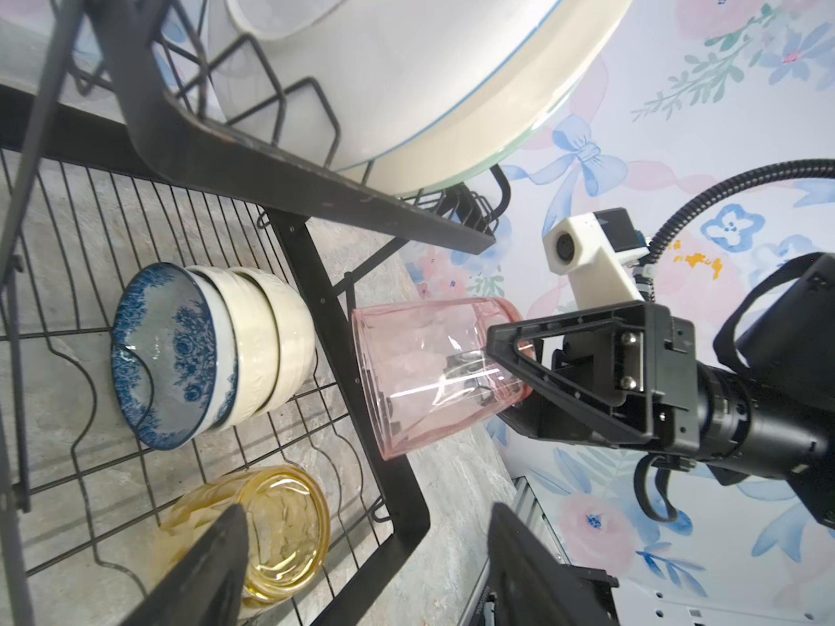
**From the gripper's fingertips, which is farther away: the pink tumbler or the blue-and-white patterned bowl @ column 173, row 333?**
The blue-and-white patterned bowl.

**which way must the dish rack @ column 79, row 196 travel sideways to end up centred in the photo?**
Right.

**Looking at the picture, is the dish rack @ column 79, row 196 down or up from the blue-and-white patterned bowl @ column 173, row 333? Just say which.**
Up.

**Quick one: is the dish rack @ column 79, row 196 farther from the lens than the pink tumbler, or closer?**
Farther.

